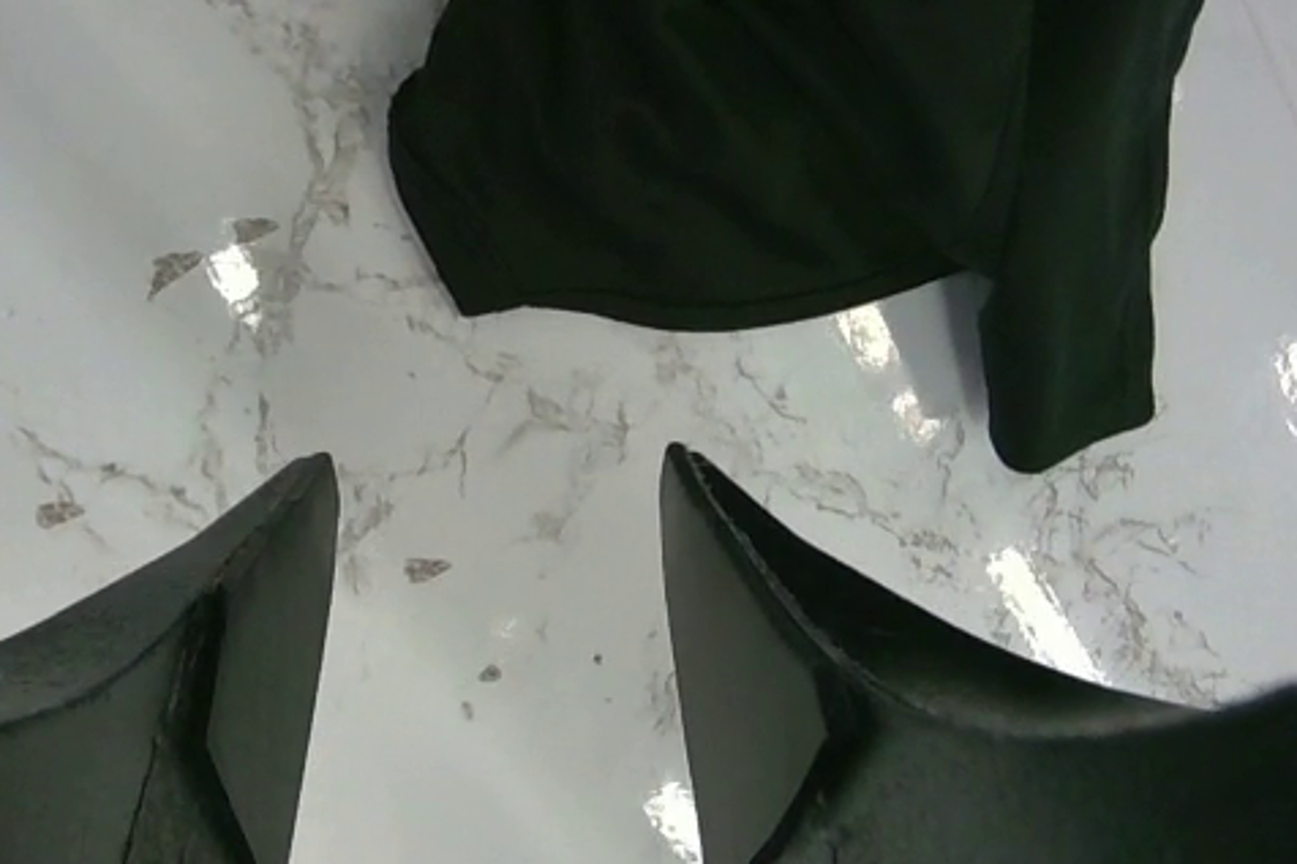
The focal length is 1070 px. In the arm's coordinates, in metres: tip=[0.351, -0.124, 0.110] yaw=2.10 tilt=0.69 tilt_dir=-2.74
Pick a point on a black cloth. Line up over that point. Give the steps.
Black cloth: pixel (813, 31)
Where the gripper would land: (455, 344)
Gap right in the image: about 0.063 m
Gap up in the image: about 0.065 m
Image right, in the arm's axes = (cos(yaw), sin(yaw)) = (cos(2.10), sin(2.10)) = (-0.505, 0.863)
Image up, in the arm's axes = (-sin(yaw), cos(yaw)) = (-0.863, -0.505)
Move = gap right * image right + gap up * image up = 0.063 * (-0.505, 0.863) + 0.065 * (-0.863, -0.505) = (-0.088, 0.022) m
Goal = tip + move = (0.351, -0.124) + (-0.088, 0.022) = (0.263, -0.102) m
Distance to move = sqrt((-0.088)^2 + 0.022^2) = 0.091 m
Already lined up (within 0.02 m)? 0.091 >= 0.02, so no
